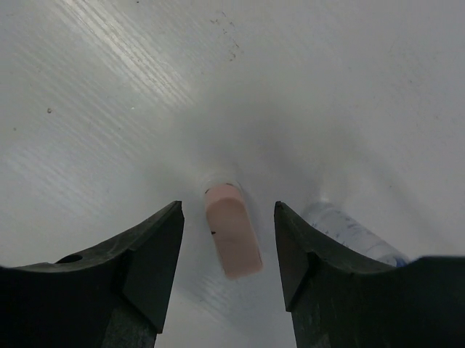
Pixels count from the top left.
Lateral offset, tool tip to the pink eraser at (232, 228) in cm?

0.3 cm to the right

